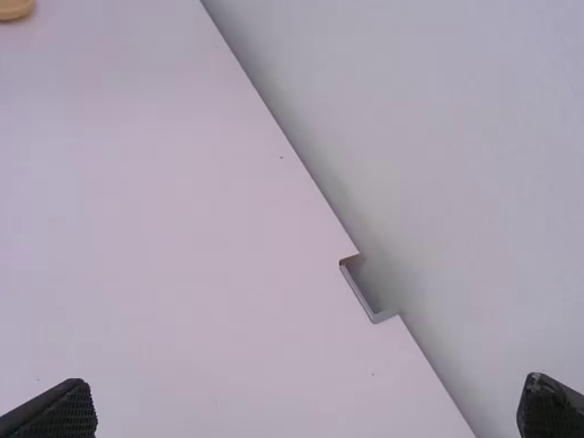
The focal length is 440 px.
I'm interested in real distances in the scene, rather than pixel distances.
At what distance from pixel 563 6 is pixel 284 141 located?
0.890 feet

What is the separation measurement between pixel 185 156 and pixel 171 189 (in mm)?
42

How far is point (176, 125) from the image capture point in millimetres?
422

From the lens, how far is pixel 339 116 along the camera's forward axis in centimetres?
44.0

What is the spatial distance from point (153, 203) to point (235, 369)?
14.8cm

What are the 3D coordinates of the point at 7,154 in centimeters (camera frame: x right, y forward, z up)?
(-21.3, 33.5, 4.8)

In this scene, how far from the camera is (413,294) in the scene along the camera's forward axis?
0.40m

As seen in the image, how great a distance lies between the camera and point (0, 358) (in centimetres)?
25.4

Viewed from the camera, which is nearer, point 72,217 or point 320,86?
point 72,217

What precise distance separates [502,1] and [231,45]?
0.36 meters

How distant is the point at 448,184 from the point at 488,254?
0.208 feet

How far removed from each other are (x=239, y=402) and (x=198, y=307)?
7.3 cm

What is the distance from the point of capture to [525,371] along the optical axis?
1.058 feet

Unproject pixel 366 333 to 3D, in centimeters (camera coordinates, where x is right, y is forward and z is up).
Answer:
(6.3, 36.4, -9.6)

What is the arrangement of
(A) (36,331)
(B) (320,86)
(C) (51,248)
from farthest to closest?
(B) (320,86)
(C) (51,248)
(A) (36,331)

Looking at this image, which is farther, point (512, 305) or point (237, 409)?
point (512, 305)

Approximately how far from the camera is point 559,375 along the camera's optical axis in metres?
0.30

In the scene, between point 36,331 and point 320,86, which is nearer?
point 36,331

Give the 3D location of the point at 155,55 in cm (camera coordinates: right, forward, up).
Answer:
(-14.3, 47.1, 17.0)

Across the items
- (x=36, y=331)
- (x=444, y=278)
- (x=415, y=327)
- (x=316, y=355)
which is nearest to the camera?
(x=36, y=331)

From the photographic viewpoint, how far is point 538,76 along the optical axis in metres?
0.29

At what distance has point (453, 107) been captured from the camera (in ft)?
1.11

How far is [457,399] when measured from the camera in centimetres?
37.2
